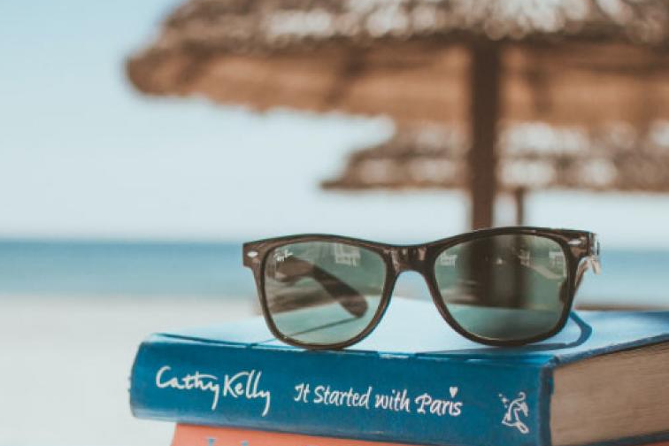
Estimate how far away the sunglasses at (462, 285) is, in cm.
110.3
